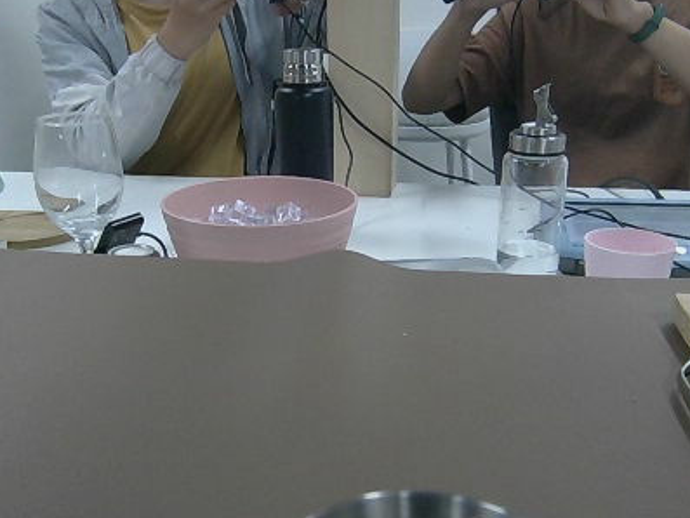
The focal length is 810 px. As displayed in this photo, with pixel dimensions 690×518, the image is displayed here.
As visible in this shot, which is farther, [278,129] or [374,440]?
[278,129]

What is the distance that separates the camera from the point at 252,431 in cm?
37.6

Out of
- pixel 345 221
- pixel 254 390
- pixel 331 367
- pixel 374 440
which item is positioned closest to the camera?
pixel 374 440

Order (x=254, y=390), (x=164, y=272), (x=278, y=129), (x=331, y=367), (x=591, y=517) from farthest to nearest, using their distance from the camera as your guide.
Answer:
(x=278, y=129)
(x=164, y=272)
(x=331, y=367)
(x=254, y=390)
(x=591, y=517)

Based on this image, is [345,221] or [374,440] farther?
[345,221]

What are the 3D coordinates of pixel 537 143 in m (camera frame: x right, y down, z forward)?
(0.177, -0.106, 0.756)

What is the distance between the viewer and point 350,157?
117.5cm

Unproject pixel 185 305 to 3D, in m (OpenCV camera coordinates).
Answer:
(-0.104, 0.030, 0.522)

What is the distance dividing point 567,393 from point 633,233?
1.249ft

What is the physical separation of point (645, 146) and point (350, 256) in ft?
3.381

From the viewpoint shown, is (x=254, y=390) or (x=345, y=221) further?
(x=345, y=221)

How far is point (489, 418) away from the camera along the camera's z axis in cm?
39.1

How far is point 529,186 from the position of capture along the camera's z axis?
76.8 centimetres

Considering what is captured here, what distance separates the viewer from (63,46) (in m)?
1.368

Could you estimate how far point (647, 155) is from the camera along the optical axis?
145.5 centimetres

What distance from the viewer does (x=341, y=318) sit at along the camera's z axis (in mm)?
502

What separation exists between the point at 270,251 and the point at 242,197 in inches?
6.89

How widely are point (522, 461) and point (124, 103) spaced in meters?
1.077

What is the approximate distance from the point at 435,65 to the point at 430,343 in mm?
998

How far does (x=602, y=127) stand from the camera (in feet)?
4.805

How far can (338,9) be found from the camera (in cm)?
112.3

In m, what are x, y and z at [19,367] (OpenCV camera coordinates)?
(-0.180, 0.060, 0.437)

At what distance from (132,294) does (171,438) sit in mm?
189
